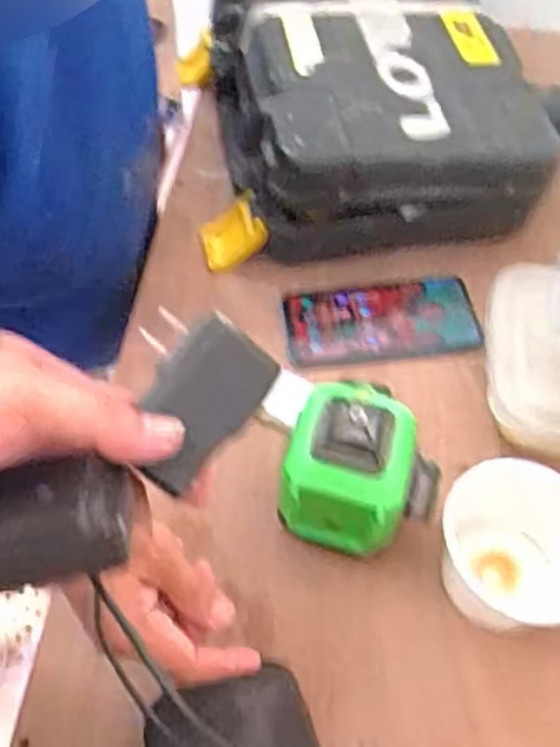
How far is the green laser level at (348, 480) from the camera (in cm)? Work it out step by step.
Opposite edges: (358, 382), (358, 556)
Real span ≈ 11.8 cm
Span in the image = 556 − 382 = 174 px
Focal length ≈ 790 px
Distance from the camera = focal length × real span ÷ span in the image = 790 × 11.8 ÷ 174 = 53.6 cm
